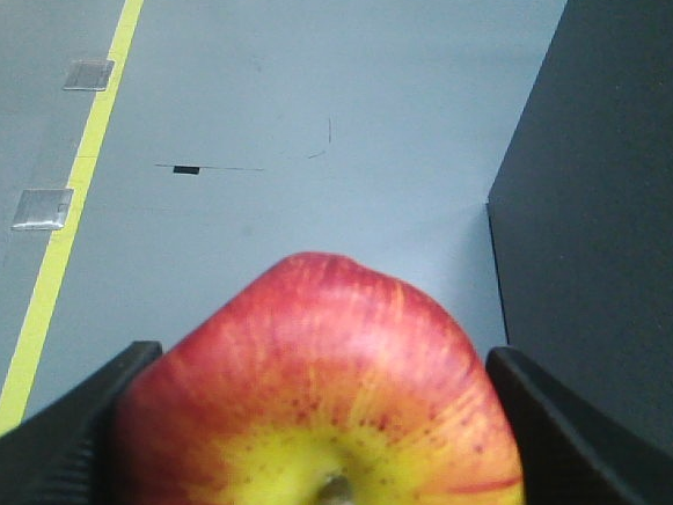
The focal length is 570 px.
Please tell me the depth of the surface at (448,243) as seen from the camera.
1.28 m
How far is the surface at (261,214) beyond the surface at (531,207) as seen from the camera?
0.29 m
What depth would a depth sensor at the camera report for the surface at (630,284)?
0.69 m
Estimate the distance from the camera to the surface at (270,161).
1.40 m
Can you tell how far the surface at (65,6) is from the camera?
1.69 m
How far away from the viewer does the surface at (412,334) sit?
0.10 m
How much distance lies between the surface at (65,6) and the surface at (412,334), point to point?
1.94 m
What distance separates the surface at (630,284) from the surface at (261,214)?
0.83 m
